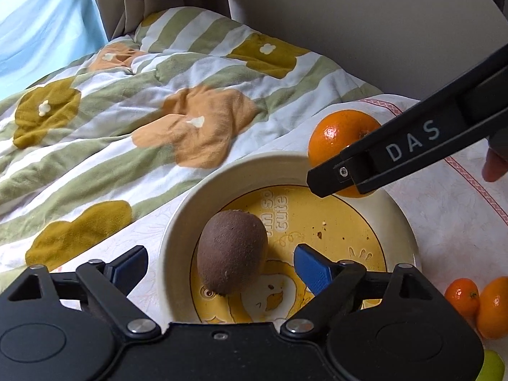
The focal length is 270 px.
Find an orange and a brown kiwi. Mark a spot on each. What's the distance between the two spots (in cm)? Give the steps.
Orange: at (340, 135), depth ≈ 14.3 cm
Brown kiwi: at (231, 256), depth ≈ 17.2 cm
Offset in the image plane ≈ 9.8 cm
Depth offset = 17.2 − 14.3 = 2.9 cm
Distance = √(offset in the image plane² + depth offset²) = √(9.8² + 2.9²) = 10.2 cm
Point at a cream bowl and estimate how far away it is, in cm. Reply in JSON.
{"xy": [182, 223], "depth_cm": 19.8}
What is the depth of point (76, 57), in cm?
102.9
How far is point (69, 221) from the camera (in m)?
0.451
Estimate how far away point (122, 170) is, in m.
0.496
